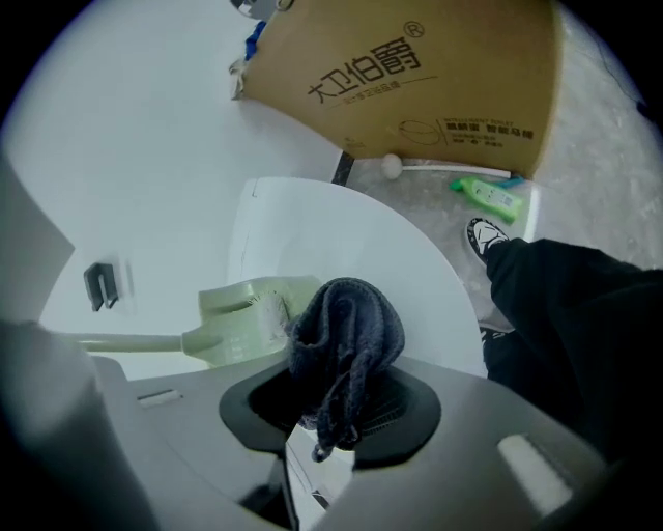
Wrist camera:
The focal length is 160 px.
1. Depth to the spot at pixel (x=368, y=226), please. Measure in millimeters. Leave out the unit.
123
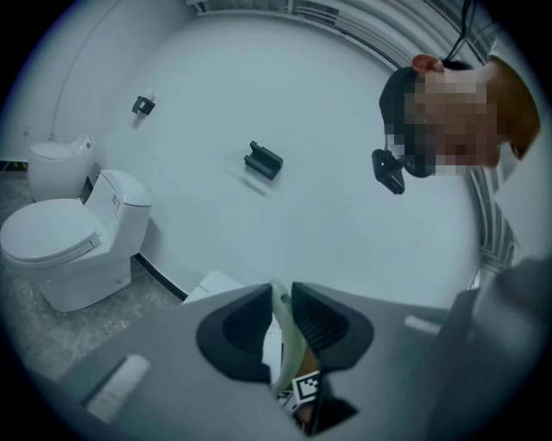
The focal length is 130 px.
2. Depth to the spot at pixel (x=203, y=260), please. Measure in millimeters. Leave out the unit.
689
